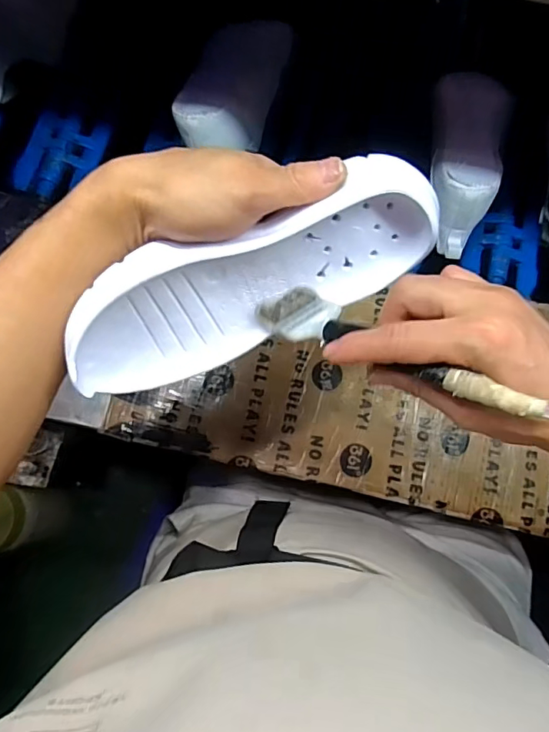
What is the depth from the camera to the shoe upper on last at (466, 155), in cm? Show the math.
Edges: (469, 72), (457, 259)
True span parallel to the image plane ≈ 21.1 cm
Span in pixels = √((469 - 457)² + (259 - 72)²) = 187 px
Focal length ≈ 510 px
Depth = focal length × true span / span in pixels = 510 × 21.1 / 187 = 57.5 cm
